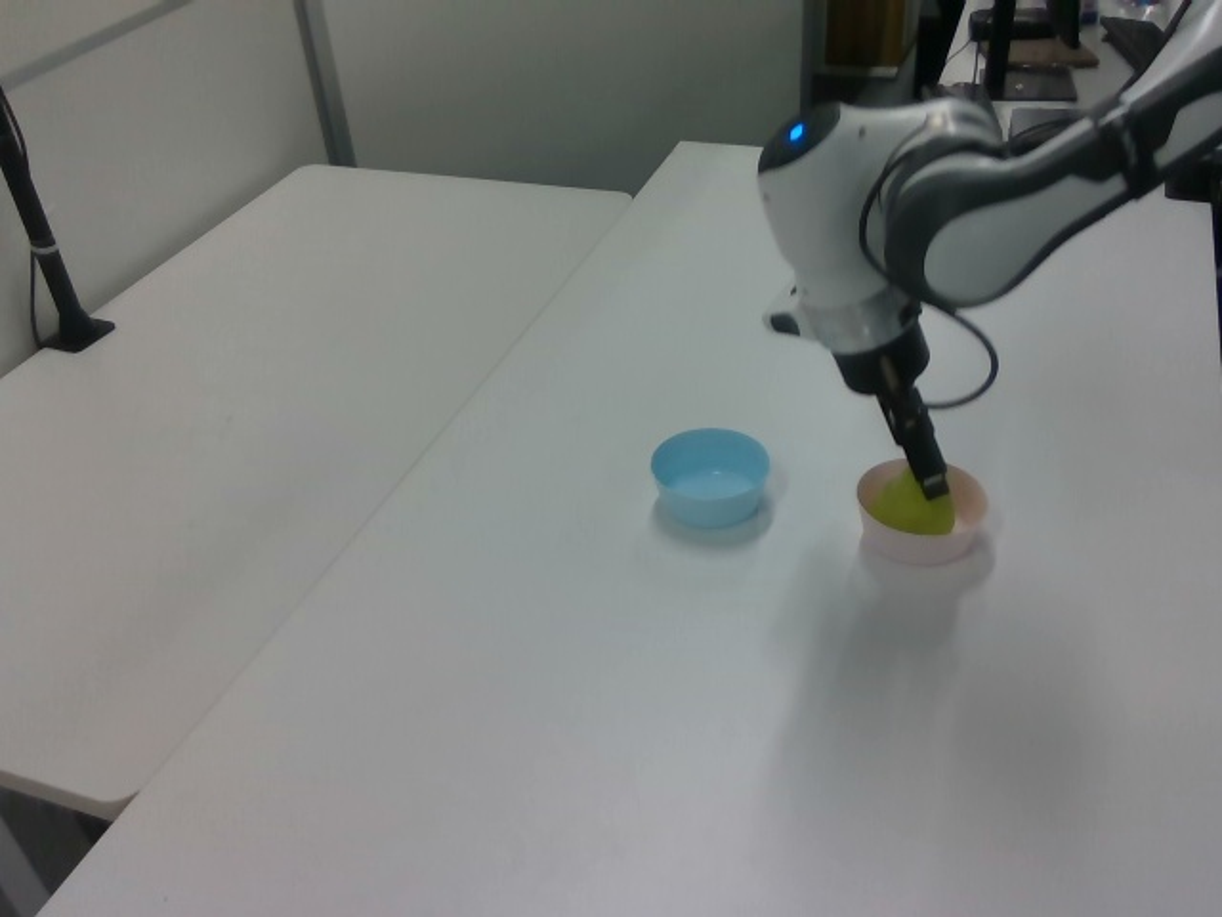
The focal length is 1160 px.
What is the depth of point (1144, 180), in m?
0.751
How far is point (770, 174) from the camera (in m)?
0.844
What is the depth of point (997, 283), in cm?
78.1
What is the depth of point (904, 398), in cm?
95.6
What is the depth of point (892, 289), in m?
0.893
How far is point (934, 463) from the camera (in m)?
0.961
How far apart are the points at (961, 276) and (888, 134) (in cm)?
13.1
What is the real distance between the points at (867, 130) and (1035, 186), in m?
0.136
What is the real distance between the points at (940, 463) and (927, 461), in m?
0.017
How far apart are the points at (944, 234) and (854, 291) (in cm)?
13.2
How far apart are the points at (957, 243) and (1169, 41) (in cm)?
18.1
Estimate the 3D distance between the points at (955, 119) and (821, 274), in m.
0.144
